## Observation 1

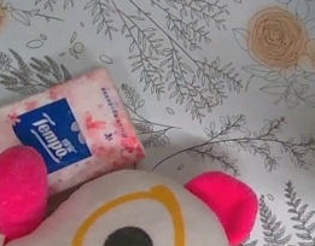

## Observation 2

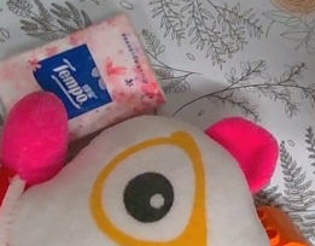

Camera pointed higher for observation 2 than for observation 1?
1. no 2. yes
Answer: 1
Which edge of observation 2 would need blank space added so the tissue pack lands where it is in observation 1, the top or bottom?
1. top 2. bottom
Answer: 1
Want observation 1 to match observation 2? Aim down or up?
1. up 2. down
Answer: 2
